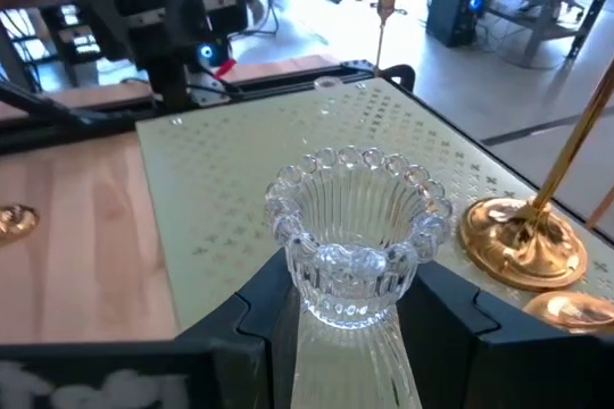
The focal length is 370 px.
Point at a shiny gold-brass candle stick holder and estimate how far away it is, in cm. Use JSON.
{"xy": [522, 244], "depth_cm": 19.3}
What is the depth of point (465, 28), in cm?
307.1
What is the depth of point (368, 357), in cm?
16.0
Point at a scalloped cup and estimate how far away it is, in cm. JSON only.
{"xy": [358, 205], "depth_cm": 11.0}
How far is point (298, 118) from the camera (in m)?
0.312
